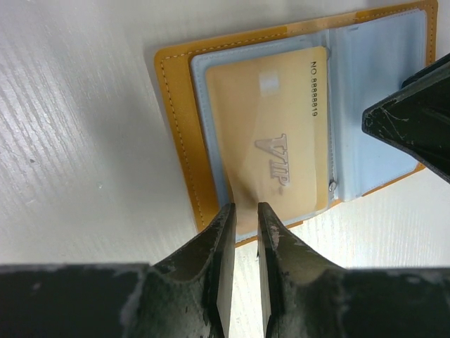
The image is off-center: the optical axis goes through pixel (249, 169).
Find x, y, z, in cm, such that the gold card is at the fingertip point plus (x, y, z) along the camera axes x right, y up, z forward. (1.0, 5.5, -1.1)
